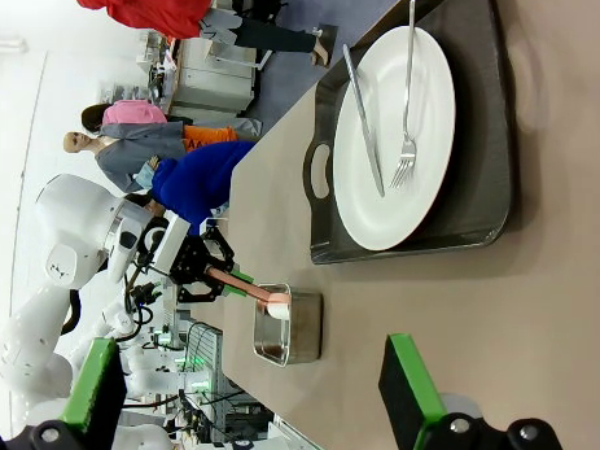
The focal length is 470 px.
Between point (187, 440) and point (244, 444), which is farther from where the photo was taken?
point (187, 440)

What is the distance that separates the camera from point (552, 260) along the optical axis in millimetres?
323

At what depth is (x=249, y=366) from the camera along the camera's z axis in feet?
3.370

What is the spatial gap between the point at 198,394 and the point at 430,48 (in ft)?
6.917

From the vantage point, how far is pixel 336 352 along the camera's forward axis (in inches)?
25.31

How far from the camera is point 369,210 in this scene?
0.567m

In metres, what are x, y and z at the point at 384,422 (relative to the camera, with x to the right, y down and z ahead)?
(0.101, 0.227, 0.508)

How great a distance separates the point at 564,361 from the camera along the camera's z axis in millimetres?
297

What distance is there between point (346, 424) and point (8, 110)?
526.5 centimetres

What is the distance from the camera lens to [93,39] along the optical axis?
15.460ft

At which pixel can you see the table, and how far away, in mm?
(573, 332), 294 mm

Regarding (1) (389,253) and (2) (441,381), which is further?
(1) (389,253)

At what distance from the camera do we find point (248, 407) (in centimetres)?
228.3

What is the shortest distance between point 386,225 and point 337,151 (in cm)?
16.8

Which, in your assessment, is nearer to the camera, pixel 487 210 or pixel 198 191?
pixel 487 210

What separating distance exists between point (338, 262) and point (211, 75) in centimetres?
419.4

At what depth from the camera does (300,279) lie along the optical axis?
797mm

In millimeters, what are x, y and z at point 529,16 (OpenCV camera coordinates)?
(203, -179, 348)
